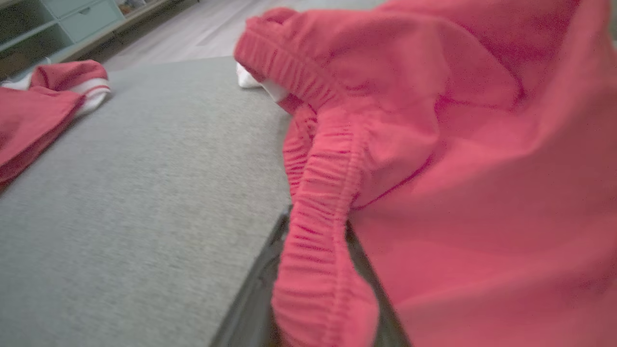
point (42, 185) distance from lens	7 inches.
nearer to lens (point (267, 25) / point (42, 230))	Point (267, 25).
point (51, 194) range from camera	6 inches.
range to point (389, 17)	4 inches.
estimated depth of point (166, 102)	8 inches.
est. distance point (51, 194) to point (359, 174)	8 inches.
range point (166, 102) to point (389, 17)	8 inches.
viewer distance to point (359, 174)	3 inches.
